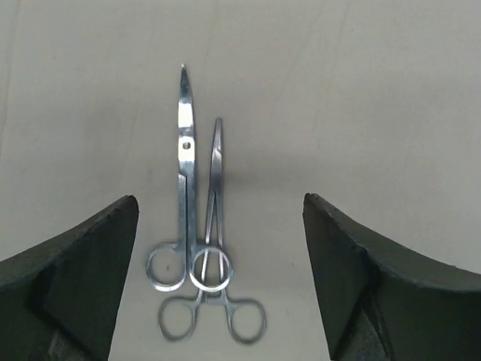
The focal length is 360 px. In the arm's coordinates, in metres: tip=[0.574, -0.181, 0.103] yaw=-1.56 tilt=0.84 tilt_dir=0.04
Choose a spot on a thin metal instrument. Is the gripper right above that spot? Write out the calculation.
Thin metal instrument: pixel (220, 298)
Where the gripper would land: (228, 180)
Gap right in the picture ~ -0.005 m
Gap up in the picture ~ -0.073 m
Picture right, in the arm's axes = (cos(yaw), sin(yaw)) = (cos(-1.56), sin(-1.56)) = (0.011, -1.000)
Picture up, in the arm's axes = (-sin(yaw), cos(yaw)) = (1.000, 0.011)
Move = gap right * picture right + gap up * picture up = -0.005 * (0.011, -1.000) + (-0.073) * (1.000, 0.011) = (-0.073, 0.004) m
New position = tip + move = (0.574, -0.181) + (-0.073, 0.004) = (0.501, -0.177) m
Distance to move = sqrt((-0.073)**2 + 0.004**2) = 0.073 m
Lined up (within 0.02 m)? 0.073 >= 0.02, so no
